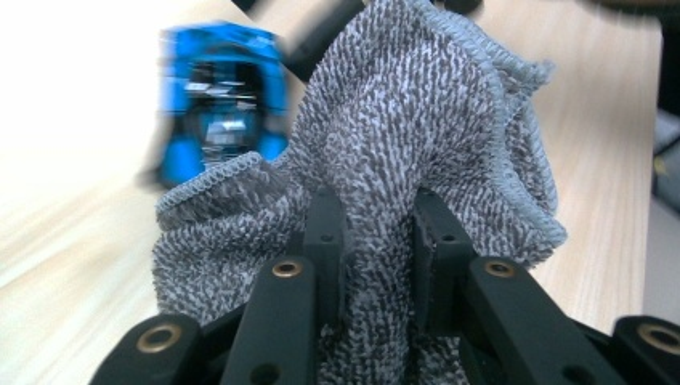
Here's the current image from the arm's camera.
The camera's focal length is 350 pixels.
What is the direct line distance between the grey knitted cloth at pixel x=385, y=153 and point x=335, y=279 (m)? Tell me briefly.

approx 0.032 m

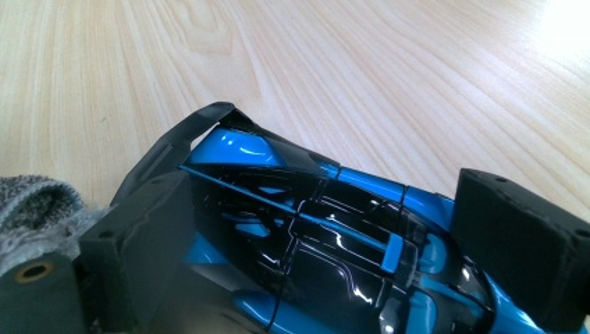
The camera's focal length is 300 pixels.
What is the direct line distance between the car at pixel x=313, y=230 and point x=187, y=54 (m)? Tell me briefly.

approx 0.156 m

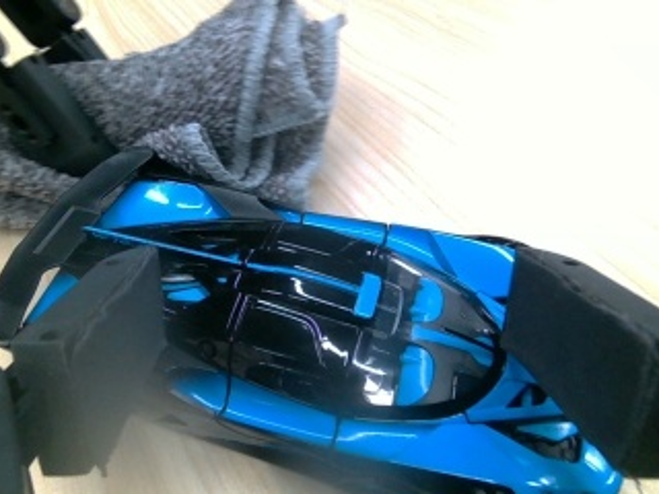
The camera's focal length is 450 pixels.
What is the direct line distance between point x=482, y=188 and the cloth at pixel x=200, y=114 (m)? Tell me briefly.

approx 0.102 m

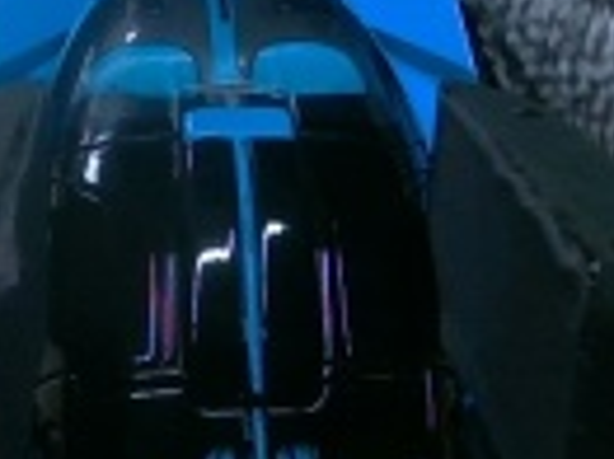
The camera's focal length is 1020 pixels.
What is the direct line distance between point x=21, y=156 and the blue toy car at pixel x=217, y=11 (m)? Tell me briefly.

approx 0.033 m

